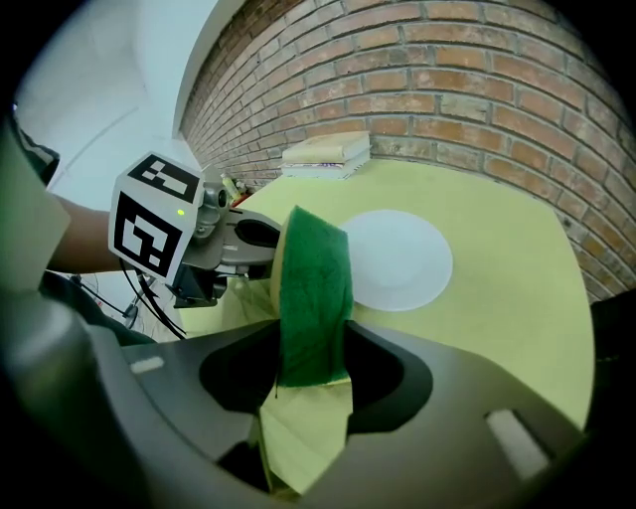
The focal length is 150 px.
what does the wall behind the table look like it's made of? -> bricks
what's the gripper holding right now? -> It's holding a green and yellow sponge.
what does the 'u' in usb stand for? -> universal
Where along the depth axis is the plate at (394, 259), counting from the camera? -> 6.8 inches
how far is it the sponge at (313, 283) to the point at (401, 201) -> 9.3 inches
closest to cam between the point at (261, 143) and the point at (371, 250)? -> The point at (371, 250)
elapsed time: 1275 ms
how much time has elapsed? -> 1275 ms
What depth does the camera see the sponge at (313, 283) at? -> 4.0 inches
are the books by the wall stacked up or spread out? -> stacked up
